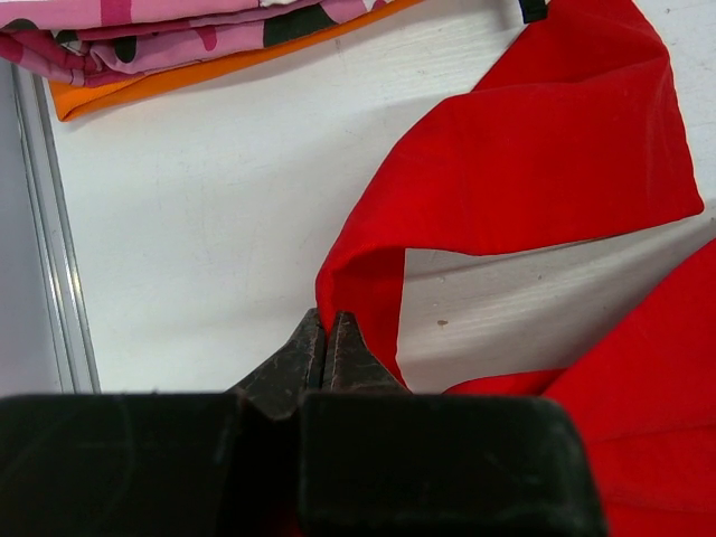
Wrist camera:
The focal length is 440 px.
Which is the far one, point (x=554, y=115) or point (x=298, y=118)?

Point (x=298, y=118).

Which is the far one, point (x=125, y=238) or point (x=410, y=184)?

Point (x=125, y=238).

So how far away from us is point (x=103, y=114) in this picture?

About 12.2 in.

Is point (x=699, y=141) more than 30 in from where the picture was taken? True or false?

False.

